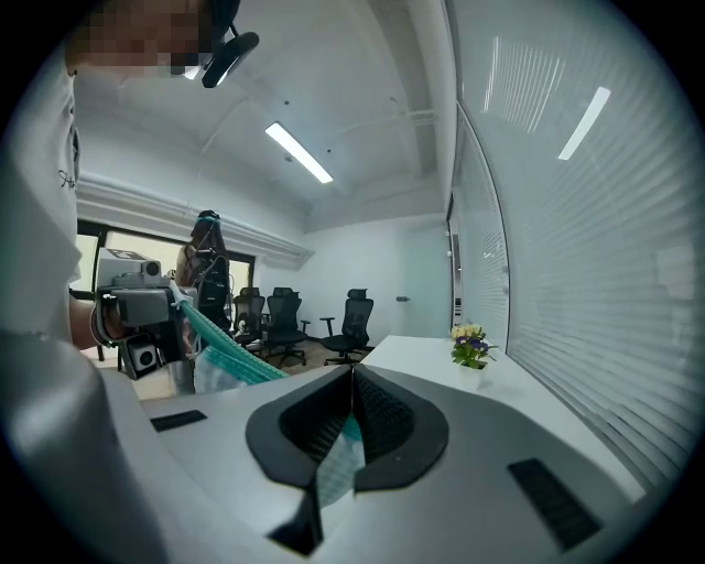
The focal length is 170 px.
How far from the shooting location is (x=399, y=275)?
281.3 cm

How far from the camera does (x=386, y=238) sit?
2.97 metres

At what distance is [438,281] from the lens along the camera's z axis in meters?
2.53

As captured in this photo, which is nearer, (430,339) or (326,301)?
(430,339)

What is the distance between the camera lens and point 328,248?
11.474 feet

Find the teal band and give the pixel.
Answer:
(226, 347)

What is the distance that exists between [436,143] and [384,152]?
868 mm

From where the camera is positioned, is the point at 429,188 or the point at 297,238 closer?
the point at 429,188

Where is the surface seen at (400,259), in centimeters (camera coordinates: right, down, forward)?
(80.5, -42.1, 282.9)

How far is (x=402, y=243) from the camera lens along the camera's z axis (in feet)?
9.30

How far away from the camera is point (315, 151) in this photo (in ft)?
7.63

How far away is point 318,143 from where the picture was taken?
2181 mm

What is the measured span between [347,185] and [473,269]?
9.835ft

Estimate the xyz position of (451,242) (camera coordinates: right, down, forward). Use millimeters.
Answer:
(1592, -669, 2477)

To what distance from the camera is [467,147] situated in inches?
34.62

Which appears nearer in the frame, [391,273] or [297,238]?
[391,273]

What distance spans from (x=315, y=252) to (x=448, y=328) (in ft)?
9.97

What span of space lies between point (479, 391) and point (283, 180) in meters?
3.94
